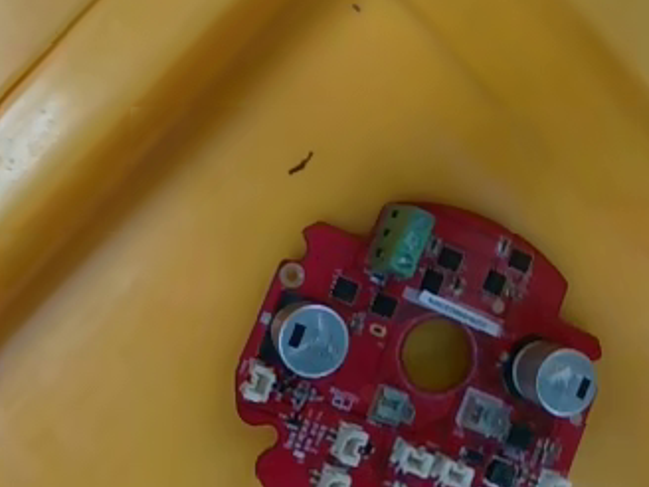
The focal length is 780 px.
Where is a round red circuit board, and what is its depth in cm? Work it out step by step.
Location: (418, 383)
Edges: (248, 342), (582, 432)
Size in pixels = √((582 - 248)² + (432 - 342)²) = 346 px
Actual size ≈ 9.1 cm
Depth = focal length × actual size / size in pixels = 780 × 9.1 / 346 = 20.5 cm
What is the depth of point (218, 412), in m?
0.196
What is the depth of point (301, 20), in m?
0.190
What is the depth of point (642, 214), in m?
0.197
